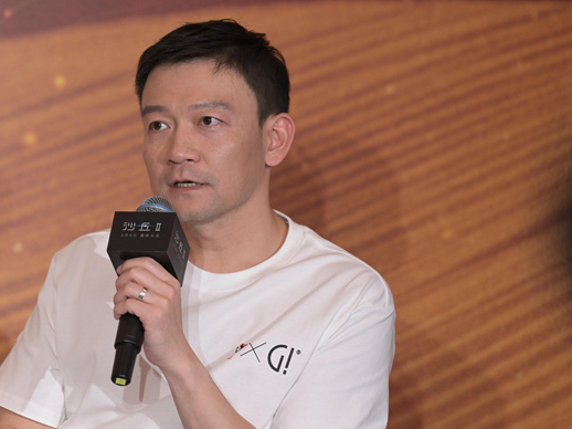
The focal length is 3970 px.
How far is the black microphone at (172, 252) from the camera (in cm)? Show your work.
Opposite edges: (122, 211), (127, 385)
True size parallel to the image plane ≈ 20.2 cm
Apparent size = √((127 − 122)² + (385 − 211)²) = 174 px
Distance = focal length × true size / apparent size = 3970 × 20.2 / 174 = 460.9 cm
